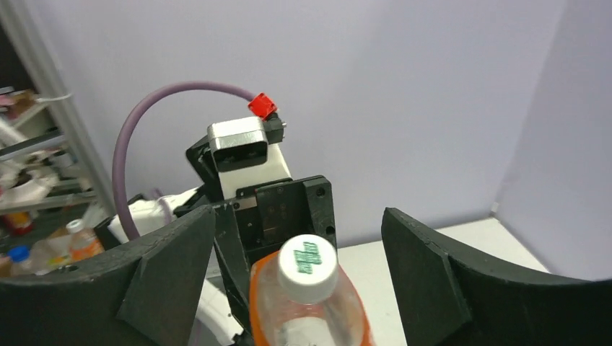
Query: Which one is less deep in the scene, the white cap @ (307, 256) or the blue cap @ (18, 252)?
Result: white cap
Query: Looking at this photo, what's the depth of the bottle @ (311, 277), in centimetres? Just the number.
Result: 15.1
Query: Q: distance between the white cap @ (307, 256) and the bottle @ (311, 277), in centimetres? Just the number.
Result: 1.1
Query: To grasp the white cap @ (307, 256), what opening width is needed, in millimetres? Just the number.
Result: 29
